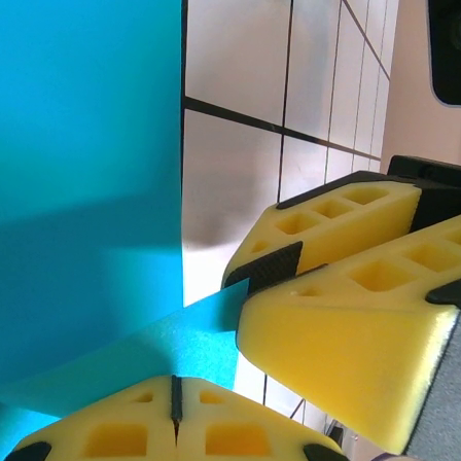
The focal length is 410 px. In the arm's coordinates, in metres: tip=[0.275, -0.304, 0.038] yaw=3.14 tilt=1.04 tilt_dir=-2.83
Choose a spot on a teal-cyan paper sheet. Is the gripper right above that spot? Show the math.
Teal-cyan paper sheet: at (13, 190)
Going straight down, the gripper lands at: (84, 366)
Error right in the image ~ -0.018 m
Error up in the image ~ 0.047 m
Image right, in the arm's axes = (cos(yaw), sin(yaw)) = (cos(3.14), sin(3.14)) = (-1.000, 0.002)
Image up, in the arm's axes = (-sin(yaw), cos(yaw)) = (-0.002, -1.000)
Move = error right * image right + error up * image up = -0.018 * (-1.000, 0.002) + 0.047 * (-0.002, -1.000) = (0.018, -0.047) m
Target = tip + move = (0.275, -0.304) + (0.018, -0.047) = (0.293, -0.351) m
Distance to move = sqrt(0.018**2 + (-0.047)**2) = 0.050 m
Lined up (within 0.02 m)? 0.050 >= 0.02, so no
